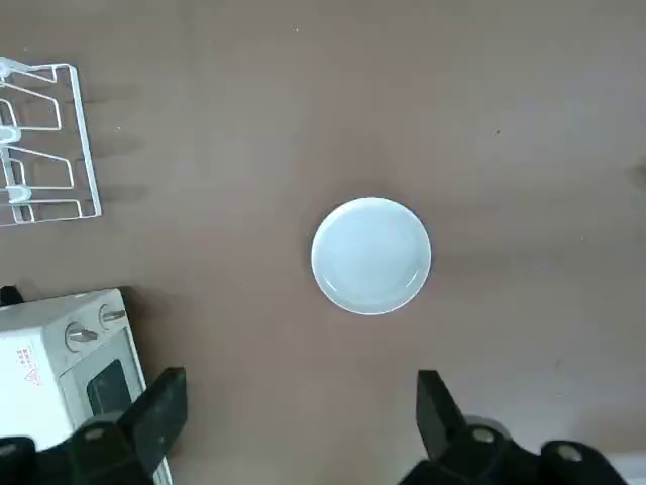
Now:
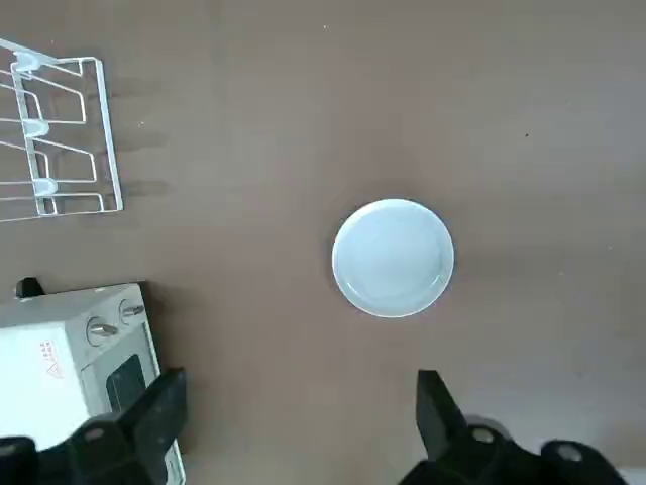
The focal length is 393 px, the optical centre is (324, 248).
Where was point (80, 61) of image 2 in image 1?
[53, 67]
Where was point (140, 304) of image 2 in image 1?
[121, 309]
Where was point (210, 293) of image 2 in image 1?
[192, 296]
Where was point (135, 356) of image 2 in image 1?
[117, 360]
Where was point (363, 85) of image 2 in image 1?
[337, 86]
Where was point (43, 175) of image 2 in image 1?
[19, 182]
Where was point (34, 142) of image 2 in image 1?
[9, 150]
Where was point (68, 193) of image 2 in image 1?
[44, 200]
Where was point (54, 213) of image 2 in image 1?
[31, 220]
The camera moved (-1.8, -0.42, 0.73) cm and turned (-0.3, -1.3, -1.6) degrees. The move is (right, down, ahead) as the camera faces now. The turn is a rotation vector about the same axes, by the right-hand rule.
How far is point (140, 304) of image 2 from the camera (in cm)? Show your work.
Match in image 1: (121, 309)
Lens distortion: small
With the camera's turn undone = (121, 309) rotated by (0.3, 1.3, 1.6) degrees = (131, 301)
Shift in x = 131 - 140 = -9 px, too small to triangulate
Estimated depth: about 60.7 cm
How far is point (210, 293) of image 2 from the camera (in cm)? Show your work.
Match in image 1: (192, 296)
Lens distortion: small
With the camera's turn undone = (192, 296) rotated by (0.3, 1.3, 1.6) degrees = (201, 290)
Shift in x = 201 - 210 = -9 px, too small to triangulate
Estimated depth: about 64.1 cm
